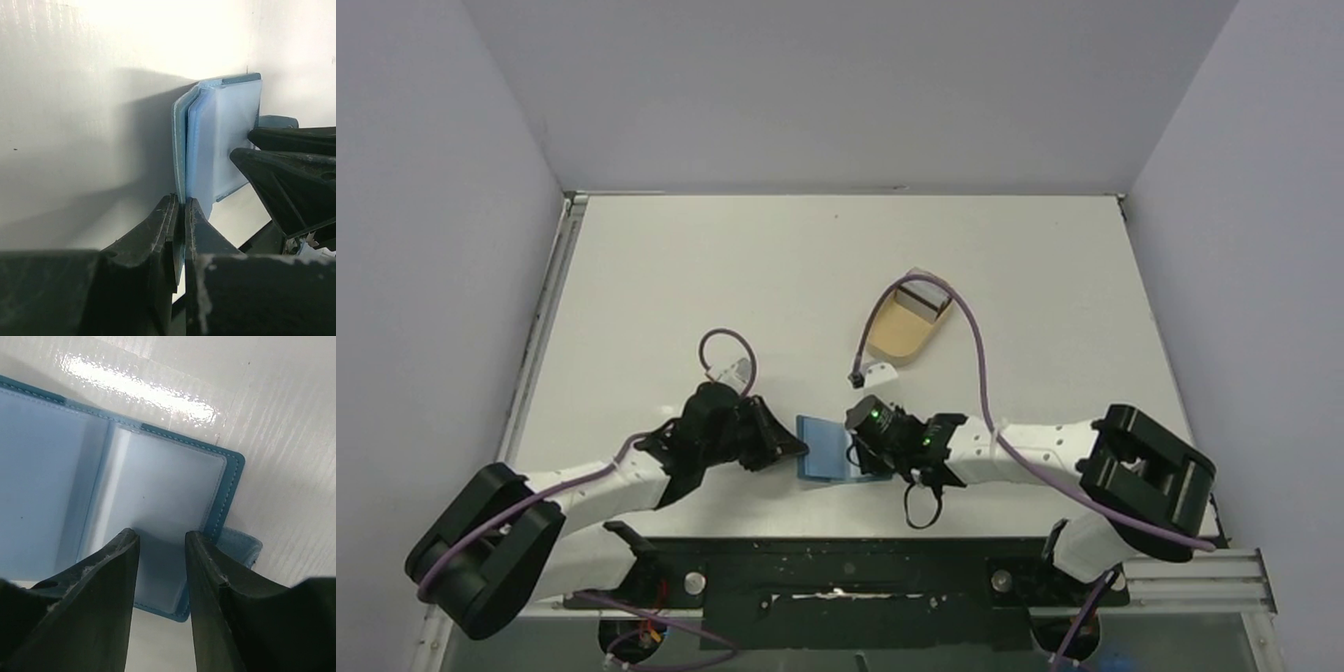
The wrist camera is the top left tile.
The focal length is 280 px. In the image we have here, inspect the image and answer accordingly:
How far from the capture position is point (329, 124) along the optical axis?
0.44 metres

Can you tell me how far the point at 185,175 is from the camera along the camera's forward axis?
0.14 m

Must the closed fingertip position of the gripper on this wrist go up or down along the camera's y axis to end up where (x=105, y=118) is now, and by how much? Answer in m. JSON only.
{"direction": "up", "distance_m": 0.043}

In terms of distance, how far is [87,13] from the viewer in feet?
0.40

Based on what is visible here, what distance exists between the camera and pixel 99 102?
136mm

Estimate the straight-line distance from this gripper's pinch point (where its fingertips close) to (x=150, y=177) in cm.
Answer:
3.4

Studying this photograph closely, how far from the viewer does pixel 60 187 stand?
0.13 meters

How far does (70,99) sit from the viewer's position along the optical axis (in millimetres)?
126

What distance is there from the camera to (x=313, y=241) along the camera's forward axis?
19.4cm

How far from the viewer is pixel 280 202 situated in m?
0.20

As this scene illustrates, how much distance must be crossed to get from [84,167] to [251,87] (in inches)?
5.82

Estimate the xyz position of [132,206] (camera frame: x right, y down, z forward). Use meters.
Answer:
(-0.021, 0.023, 0.171)

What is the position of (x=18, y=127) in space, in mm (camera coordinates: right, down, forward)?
(-60, -16, 115)

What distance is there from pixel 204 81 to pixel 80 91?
0.296 ft

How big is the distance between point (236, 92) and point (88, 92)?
117 millimetres

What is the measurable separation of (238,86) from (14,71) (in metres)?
0.15

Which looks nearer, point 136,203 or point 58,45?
point 58,45

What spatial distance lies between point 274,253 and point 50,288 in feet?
1.39

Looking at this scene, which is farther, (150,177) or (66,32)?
(150,177)

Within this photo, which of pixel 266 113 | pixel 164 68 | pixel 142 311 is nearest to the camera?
pixel 142 311

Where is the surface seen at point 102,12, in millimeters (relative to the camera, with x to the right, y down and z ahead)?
(-29, -70, 125)

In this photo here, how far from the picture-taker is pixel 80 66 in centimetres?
12.5

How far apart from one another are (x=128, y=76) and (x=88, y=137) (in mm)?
38

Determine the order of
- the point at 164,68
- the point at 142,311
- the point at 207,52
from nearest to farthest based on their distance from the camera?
the point at 142,311 < the point at 164,68 < the point at 207,52

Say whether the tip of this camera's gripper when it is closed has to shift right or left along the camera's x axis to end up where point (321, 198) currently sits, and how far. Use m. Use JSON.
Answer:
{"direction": "right", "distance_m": 0.094}

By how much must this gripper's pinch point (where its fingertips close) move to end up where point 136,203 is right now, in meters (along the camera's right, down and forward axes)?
(-0.027, 0.005, 0.024)

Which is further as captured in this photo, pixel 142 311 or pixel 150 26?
pixel 150 26
